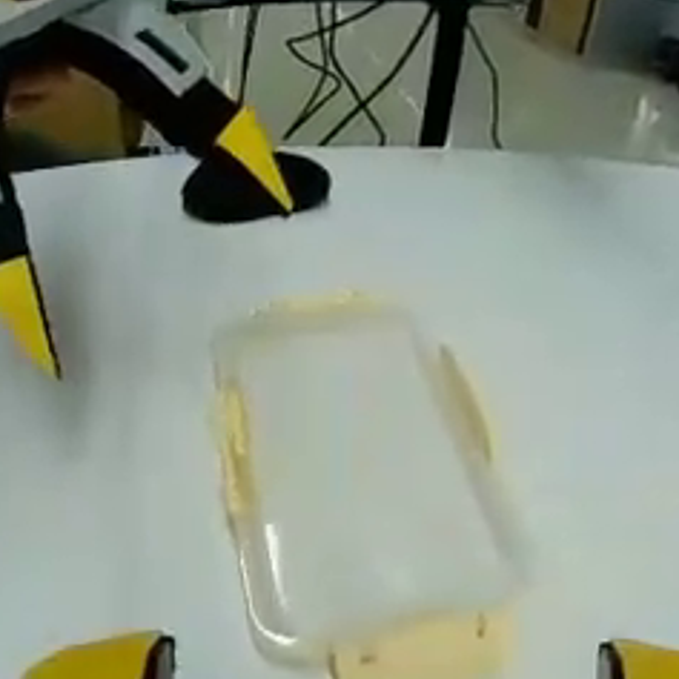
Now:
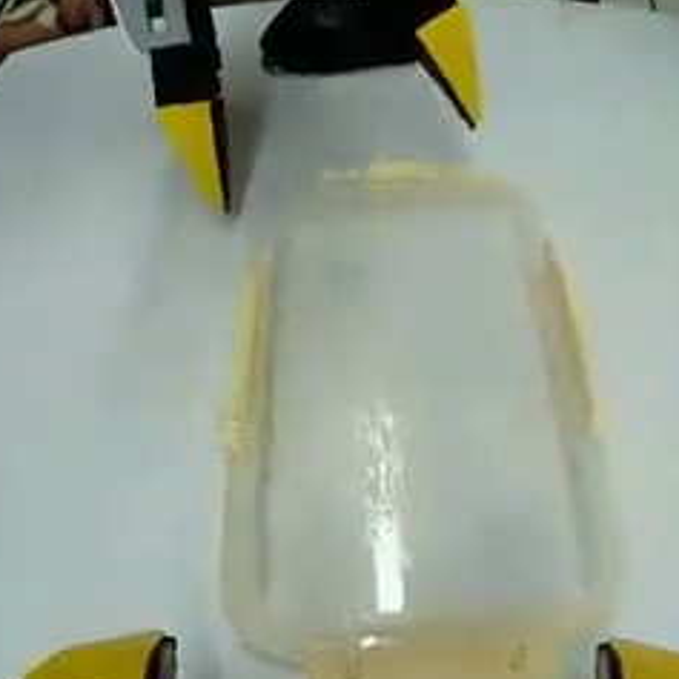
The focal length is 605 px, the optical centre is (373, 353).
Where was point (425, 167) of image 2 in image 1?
[330, 297]
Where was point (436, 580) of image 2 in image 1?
[401, 582]
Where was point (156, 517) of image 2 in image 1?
[172, 568]
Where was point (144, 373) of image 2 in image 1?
[138, 462]
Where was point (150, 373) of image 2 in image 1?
[143, 462]
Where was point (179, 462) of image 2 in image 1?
[183, 525]
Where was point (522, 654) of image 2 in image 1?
[477, 622]
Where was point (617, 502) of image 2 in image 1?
[519, 515]
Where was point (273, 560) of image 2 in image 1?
[276, 585]
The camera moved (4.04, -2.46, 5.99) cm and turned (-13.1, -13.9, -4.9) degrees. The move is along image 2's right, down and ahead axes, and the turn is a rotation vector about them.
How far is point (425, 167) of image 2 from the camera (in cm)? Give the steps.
In image 1: (330, 297)
Lens distortion: too large to triangulate
Depth by eye ≈ 25.8 cm
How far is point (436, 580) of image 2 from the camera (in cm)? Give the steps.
In image 1: (401, 582)
Lens distortion: too large to triangulate
Depth by eye ≈ 15.9 cm
